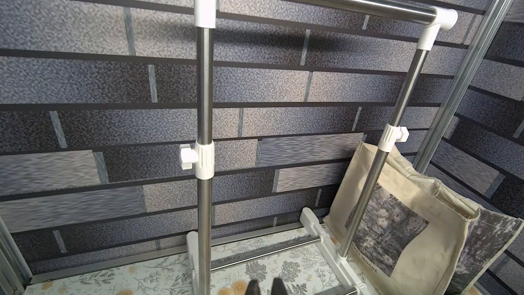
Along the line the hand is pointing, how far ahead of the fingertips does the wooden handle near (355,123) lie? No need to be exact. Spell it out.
not visible
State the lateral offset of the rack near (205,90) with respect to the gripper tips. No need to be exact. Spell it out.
seven centimetres to the left
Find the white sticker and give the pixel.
not in the image
